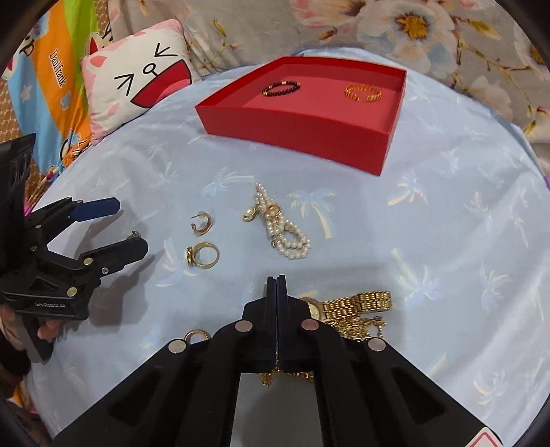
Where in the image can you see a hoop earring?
(202, 224)

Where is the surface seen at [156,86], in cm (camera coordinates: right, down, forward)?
(-32.3, -39.1, 40.8)

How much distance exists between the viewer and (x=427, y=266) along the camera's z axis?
0.401ft

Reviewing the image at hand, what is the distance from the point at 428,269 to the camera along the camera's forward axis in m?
0.120

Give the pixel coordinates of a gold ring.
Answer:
[204,255]

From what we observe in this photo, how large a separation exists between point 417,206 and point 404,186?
0.026 m

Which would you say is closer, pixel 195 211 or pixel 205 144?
pixel 195 211

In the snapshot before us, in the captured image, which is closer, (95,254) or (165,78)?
(95,254)

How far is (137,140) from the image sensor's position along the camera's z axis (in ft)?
1.048

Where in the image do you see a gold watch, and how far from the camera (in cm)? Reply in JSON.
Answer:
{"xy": [358, 303], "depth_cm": 11.3}

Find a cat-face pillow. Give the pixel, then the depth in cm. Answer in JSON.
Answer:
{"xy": [138, 79], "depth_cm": 36.8}

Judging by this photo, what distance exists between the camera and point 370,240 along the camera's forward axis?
14.3 cm

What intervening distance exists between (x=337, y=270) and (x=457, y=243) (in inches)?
4.27

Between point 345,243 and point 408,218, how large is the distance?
0.062 metres

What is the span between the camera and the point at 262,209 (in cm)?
16.1

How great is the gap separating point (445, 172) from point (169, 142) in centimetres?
37.3

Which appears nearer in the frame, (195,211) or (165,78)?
(195,211)

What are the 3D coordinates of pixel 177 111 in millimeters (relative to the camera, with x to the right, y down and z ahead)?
(-214, -261, 374)

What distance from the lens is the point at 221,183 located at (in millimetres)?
198

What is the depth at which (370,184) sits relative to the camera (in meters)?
0.176

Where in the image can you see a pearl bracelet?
(280, 224)

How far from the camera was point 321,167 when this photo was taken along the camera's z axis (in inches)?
7.67
